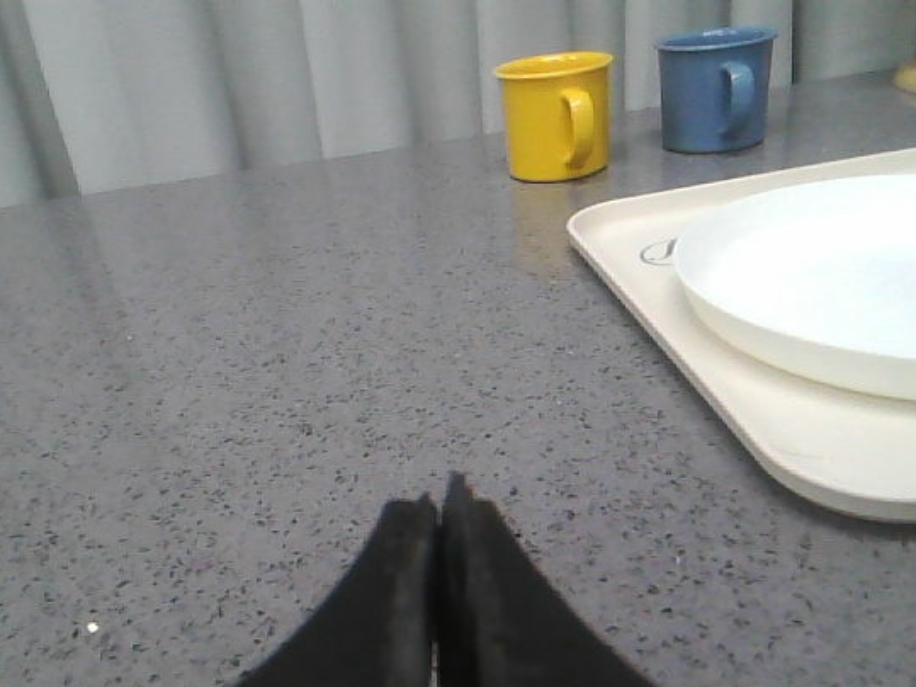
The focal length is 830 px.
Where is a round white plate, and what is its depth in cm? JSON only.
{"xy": [847, 281], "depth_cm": 34.1}
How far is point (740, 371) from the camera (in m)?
0.290
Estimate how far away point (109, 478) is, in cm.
28.4
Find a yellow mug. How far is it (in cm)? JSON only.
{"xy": [553, 92], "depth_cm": 50.5}
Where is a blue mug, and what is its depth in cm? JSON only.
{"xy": [716, 72], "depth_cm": 51.9}
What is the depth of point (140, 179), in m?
0.671
